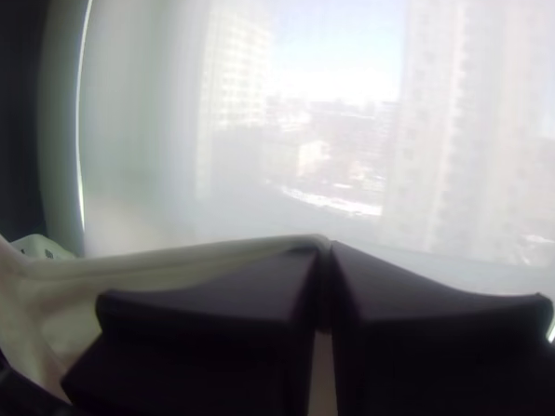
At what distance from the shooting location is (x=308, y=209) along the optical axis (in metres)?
0.855

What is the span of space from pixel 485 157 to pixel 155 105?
39.15 inches

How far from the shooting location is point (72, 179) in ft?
4.350

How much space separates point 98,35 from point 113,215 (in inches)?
29.44

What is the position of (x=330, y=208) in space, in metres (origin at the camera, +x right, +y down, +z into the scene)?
(0.136, 0.003, 0.827)

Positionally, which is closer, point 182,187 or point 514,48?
point 514,48

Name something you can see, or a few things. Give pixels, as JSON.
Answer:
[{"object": "shirt", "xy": [159, 264]}]

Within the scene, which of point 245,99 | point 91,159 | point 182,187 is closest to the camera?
point 245,99

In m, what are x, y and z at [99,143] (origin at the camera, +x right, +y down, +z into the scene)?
(-0.748, -0.235, 1.160)

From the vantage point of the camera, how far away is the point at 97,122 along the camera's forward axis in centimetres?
113.9

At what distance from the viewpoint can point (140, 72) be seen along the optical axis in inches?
38.54

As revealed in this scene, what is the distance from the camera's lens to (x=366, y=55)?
67.1 cm

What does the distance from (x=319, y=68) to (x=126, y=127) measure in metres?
0.752

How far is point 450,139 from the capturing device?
2.119 feet

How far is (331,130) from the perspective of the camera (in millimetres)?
763

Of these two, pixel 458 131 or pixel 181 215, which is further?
pixel 181 215

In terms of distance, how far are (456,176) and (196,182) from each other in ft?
2.456

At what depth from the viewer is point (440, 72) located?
0.609 meters
